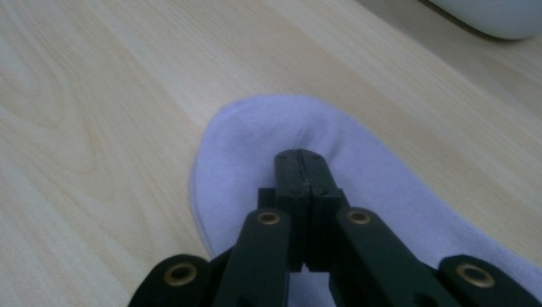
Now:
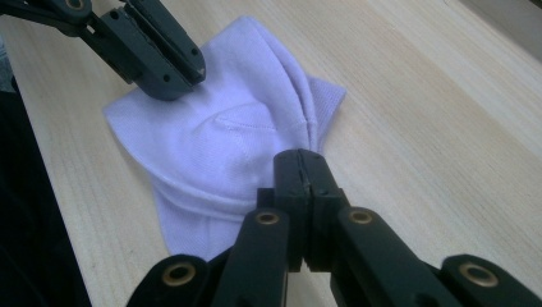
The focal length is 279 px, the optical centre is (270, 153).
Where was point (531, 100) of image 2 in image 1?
[350, 28]
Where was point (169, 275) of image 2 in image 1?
on the gripper
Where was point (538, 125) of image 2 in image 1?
[356, 47]
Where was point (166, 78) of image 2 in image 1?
moved
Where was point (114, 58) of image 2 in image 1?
moved
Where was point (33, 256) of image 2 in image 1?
out of view
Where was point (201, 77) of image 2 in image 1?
moved
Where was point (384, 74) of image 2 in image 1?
[228, 19]
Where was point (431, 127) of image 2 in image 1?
[269, 55]
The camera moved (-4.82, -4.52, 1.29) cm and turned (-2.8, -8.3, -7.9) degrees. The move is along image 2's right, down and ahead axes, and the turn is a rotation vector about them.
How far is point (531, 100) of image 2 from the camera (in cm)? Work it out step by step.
In image 1: (350, 28)
Lens distortion: small
With the camera's turn undone = (350, 28) rotated by (2.8, 8.3, 7.9) degrees = (418, 19)
Parallax in x = 418 − 531 = -113 px
Pixels from centre = 418 − 270 = 148 px
Depth = (focal length × move right − pixels from centre × move ahead) ÷ parallax = (279 × (-4.82) − 148 × 1.29) ÷ (-113) = (-1344.78 − 190.92) ÷ (-113) = -1535.7 ÷ (-113) = 13.6 cm
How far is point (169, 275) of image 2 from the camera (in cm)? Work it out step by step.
In image 1: it moves with the camera, so can't triangulate
Depth ≈ 5.4 cm
